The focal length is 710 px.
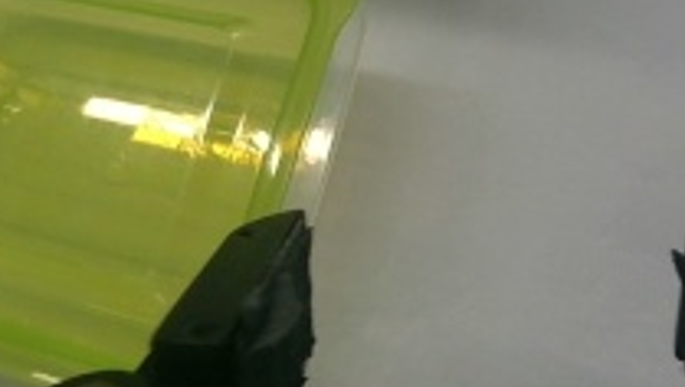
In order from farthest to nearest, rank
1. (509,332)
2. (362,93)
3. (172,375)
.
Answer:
(362,93) > (509,332) > (172,375)

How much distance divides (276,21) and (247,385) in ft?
0.510

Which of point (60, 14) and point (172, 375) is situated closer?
point (172, 375)

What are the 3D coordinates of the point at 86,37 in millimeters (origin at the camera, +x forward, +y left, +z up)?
(234, 78, 48)

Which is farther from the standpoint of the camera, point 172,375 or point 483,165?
point 483,165

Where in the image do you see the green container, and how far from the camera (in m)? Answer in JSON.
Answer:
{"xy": [50, 139], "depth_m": 0.229}

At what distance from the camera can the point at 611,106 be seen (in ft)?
0.596

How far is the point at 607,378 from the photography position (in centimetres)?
16.4

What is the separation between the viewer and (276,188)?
0.198 m

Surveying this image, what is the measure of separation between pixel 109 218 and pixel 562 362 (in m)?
0.133

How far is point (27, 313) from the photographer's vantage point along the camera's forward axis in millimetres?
213

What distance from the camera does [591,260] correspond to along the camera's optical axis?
17.2cm

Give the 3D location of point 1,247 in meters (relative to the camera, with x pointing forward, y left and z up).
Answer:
(0.223, 0.099, -0.016)

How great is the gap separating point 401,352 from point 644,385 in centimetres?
6.0

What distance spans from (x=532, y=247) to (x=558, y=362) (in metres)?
0.030

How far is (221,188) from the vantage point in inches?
8.12

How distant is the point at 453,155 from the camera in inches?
7.51

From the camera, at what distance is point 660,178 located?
173mm
